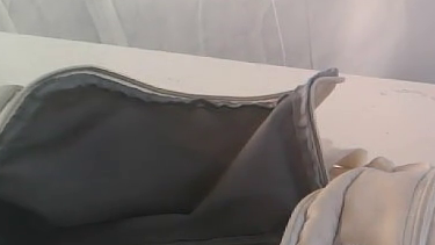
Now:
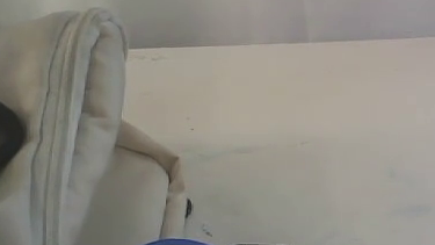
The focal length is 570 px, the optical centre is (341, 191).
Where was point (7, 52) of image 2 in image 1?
[375, 206]
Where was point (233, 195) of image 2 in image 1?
out of view
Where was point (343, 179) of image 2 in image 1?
out of view
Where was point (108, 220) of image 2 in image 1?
out of view
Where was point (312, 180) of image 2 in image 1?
out of view
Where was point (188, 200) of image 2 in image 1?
out of view
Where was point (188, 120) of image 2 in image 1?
out of view
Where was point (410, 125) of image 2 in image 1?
out of view
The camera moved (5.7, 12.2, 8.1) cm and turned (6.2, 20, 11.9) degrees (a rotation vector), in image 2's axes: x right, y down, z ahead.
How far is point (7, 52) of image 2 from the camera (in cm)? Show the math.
Match in image 1: (375, 206)
Lens distortion: small
With the camera's turn undone = (375, 206) rotated by (-6.2, -20, -11.9) degrees = (181, 284)
Shift in y = 284 − 52 = 232 px
Pixels from centre = 284 − 191 = 93 px
Depth = (focal length × move down − pixels from centre × move ahead) / shift = (570 × 12.2 − 93 × 8.1) / 232 = (6954 − 753.3) / 232 = 6200.7 / 232 = 26.7 cm
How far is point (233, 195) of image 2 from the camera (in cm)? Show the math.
Match in image 1: out of view, so can't triangulate
Estimated depth ≈ 44.5 cm
